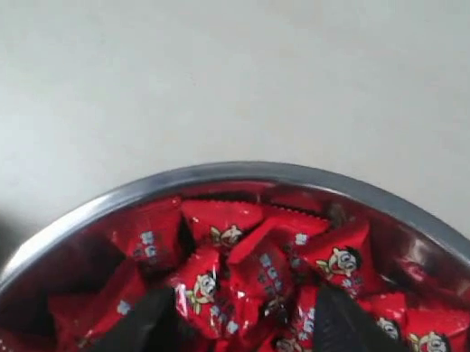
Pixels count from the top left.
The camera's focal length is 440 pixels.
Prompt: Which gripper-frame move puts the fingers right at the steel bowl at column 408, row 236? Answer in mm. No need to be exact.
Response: right by 58 / up by 2 / forward by 44

